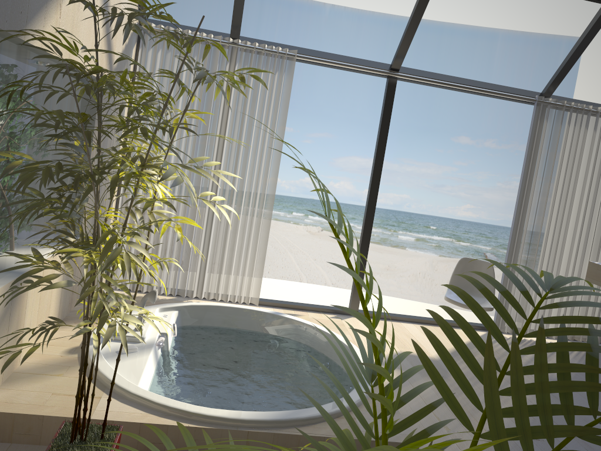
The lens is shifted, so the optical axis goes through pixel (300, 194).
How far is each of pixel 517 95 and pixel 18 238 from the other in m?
3.85

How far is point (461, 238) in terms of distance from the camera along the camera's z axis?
14.6 m

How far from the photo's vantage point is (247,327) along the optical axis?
12.1 feet

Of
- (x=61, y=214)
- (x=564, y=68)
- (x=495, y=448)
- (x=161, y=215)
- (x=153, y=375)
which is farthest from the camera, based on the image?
(x=564, y=68)

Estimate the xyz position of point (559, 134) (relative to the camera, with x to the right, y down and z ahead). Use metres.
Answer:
(2.21, -0.51, 4.44)

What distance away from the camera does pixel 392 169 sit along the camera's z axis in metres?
14.7

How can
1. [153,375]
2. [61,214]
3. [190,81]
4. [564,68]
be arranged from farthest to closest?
[564,68]
[190,81]
[153,375]
[61,214]

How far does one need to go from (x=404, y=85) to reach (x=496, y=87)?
34.0ft

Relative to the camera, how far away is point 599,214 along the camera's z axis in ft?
15.2

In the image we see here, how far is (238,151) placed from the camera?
410 cm

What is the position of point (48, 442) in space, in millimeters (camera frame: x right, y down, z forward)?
(-1003, 987, 2067)

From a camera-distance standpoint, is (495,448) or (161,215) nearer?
(495,448)

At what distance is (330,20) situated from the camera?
14386 mm

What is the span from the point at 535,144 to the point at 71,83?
4.08m

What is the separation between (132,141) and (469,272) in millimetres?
3296

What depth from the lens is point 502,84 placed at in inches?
561

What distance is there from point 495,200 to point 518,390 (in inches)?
576

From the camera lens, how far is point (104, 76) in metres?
1.56

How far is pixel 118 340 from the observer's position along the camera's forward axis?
9.43 feet

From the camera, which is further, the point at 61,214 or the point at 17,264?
the point at 17,264

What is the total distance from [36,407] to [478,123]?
14.0 metres

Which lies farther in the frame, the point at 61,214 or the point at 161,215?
the point at 161,215

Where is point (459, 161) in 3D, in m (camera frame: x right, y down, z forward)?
(4.44, -0.91, 14.53)
